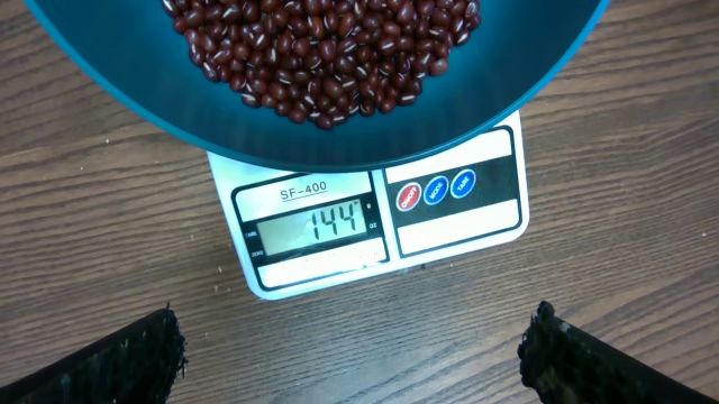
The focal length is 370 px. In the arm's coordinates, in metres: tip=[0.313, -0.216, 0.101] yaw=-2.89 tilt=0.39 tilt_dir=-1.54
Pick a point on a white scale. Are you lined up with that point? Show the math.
White scale: at (330, 229)
Spot straight below the gripper: (343, 254)
Gap right in the image ~ -0.007 m
Gap up in the image ~ 0.013 m
Image right, in the arm's axes = (cos(yaw), sin(yaw)) = (cos(-2.89), sin(-2.89)) = (-0.969, -0.249)
Image up, in the arm's axes = (-sin(yaw), cos(yaw)) = (0.249, -0.969)
Move = gap right * image right + gap up * image up = -0.007 * (-0.969, -0.249) + 0.013 * (0.249, -0.969) = (0.010, -0.011) m
Goal = tip + move = (0.313, -0.216) + (0.010, -0.011) = (0.323, -0.227) m
Length of the move = sqrt(0.010**2 + (-0.011)**2) = 0.015 m
Lined up (within 0.02 m)? 0.015 < 0.02, so yes
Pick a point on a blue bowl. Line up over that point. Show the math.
Blue bowl: at (116, 35)
Spot straight below the gripper: (343, 254)
Gap right in the image ~ -0.072 m
Gap up in the image ~ 0.081 m
Image right, in the arm's axes = (cos(yaw), sin(yaw)) = (cos(-2.89), sin(-2.89)) = (-0.969, -0.249)
Image up, in the arm's axes = (-sin(yaw), cos(yaw)) = (0.249, -0.969)
Move = gap right * image right + gap up * image up = -0.072 * (-0.969, -0.249) + 0.081 * (0.249, -0.969) = (0.090, -0.061) m
Goal = tip + move = (0.313, -0.216) + (0.090, -0.061) = (0.403, -0.277) m
Length of the move = sqrt(0.090**2 + (-0.061)**2) = 0.109 m
Already lined up (within 0.02 m)? 0.109 >= 0.02, so no
